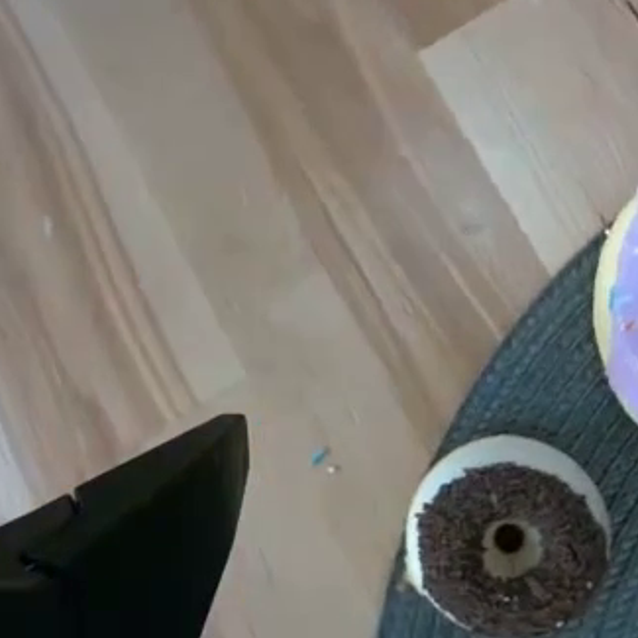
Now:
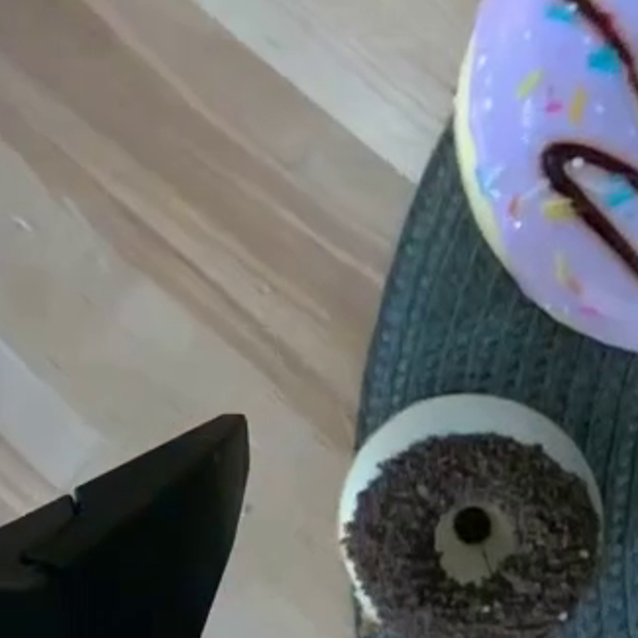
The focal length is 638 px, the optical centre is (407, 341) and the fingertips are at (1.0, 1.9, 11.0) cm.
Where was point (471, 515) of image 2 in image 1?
[508, 531]
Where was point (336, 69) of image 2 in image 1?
[523, 173]
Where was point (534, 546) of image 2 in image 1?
[557, 566]
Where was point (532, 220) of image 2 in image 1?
out of view
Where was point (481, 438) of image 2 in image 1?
[546, 476]
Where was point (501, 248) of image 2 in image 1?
[607, 351]
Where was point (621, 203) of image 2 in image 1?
out of view
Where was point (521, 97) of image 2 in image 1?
out of view
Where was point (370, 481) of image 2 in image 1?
[453, 479]
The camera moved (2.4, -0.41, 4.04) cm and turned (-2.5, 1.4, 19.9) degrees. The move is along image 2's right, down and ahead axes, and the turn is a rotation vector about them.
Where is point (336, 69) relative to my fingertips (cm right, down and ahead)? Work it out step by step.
Match in image 1: (523, 173)
Lens distortion: small
Corrected for the turn = (523, 173) rotated by (2.5, -1.4, -19.9) degrees = (439, 117)
Disparity in x = 439 - 336 = 103 px
Pixels from centre = 439 - 407 = 32 px
Depth = (focal length * move right - pixels from centre * move ahead) / disparity = (638 * 2.4 - 32 * 4.04) / 103 = (1531.2 - 129.28) / 103 = 1401.92 / 103 = 13.6 cm
Right of the camera = (x - centre x) * depth / focal length = (336 - 407) * 13.6 / 638 = -1.5 cm
Down from the camera = (y - centre y) * depth / focal length = (69 - 341) * 13.6 / 638 = -5.8 cm
Offset = (right, down, depth) - fingertips = (-1.5, -5.8, 13.6) - (1.0, 1.9, 11.0) = (-2.5, -7.7, 2.6) cm
Between the fingers? no
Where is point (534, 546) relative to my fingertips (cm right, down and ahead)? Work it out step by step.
Match in image 1: (557, 566)
Lens distortion: small
Corrected for the turn = (557, 566) rotated by (2.5, -1.4, -19.9) degrees = (601, 474)
Disparity in y = 474 - 546 = -72 px
Pixels from centre = 474 - 341 = 133 px
Depth = (focal length * move down - pixels from centre * move ahead) / disparity = (638 * (-0.41) - 133 * 4.04) / (-72) = (-261.58 - 537.32) / (-72) = -798.9 / (-72) = 11.1 cm
Right of the camera = (x - centre x) * depth / focal length = (534 - 407) * 11.1 / 638 = 2.2 cm
Down from the camera = (y - centre y) * depth / focal length = (546 - 341) * 11.1 / 638 = 3.6 cm
Offset = (right, down, depth) - fingertips = (2.2, 3.6, 11.1) - (1.0, 1.9, 11.0) = (1.2, 1.7, 0.1) cm
Between the fingers? maybe
